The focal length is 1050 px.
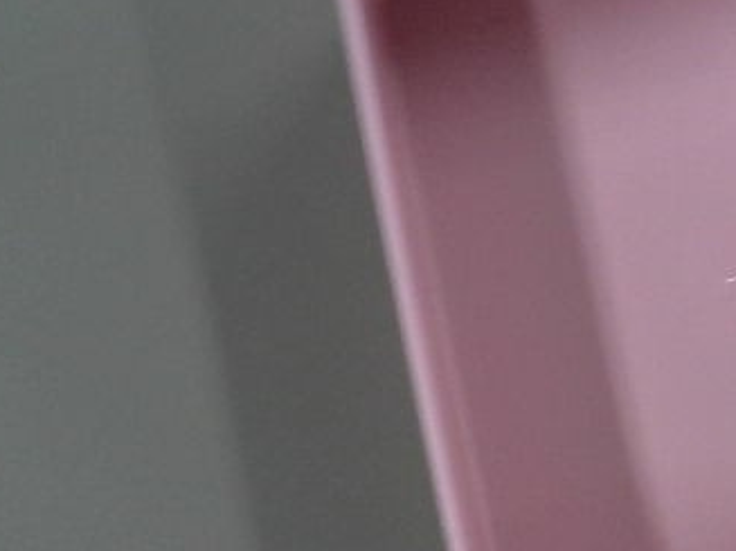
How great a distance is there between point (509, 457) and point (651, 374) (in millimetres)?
64

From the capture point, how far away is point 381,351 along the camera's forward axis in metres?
0.413

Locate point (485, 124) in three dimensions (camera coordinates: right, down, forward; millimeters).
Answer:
(47, -60, 420)

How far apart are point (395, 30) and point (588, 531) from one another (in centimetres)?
21.3

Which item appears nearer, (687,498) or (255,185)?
(687,498)

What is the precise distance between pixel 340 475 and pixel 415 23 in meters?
0.183

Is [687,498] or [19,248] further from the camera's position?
[19,248]

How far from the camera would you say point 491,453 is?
1.318ft

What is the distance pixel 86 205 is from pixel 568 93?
7.79 inches

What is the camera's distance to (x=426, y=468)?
0.405m

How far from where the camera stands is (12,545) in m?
0.419

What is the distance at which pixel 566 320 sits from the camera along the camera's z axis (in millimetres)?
406

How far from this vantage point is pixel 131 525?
41.5 cm

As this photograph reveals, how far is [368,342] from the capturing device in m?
0.414

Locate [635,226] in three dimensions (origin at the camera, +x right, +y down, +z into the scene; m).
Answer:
(0.105, -0.020, 0.409)

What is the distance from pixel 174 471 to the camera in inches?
16.38

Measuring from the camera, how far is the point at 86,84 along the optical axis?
0.439 metres

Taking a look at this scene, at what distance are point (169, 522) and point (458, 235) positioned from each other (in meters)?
0.161

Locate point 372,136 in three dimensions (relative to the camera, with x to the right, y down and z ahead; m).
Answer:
(0.002, -0.042, 0.322)

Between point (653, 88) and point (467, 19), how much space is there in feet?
0.260
